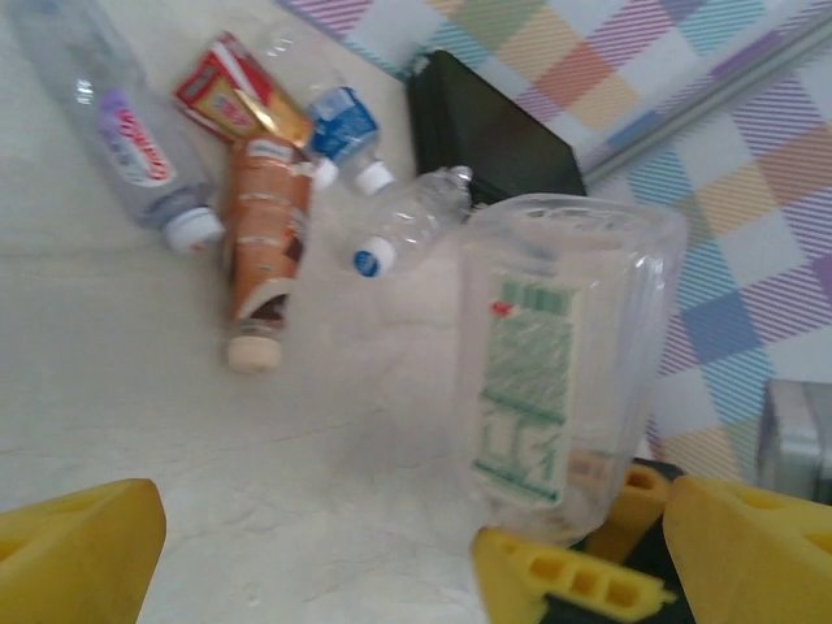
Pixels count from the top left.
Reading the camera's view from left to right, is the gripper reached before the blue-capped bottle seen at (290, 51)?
no
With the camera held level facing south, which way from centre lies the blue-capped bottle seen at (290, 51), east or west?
east
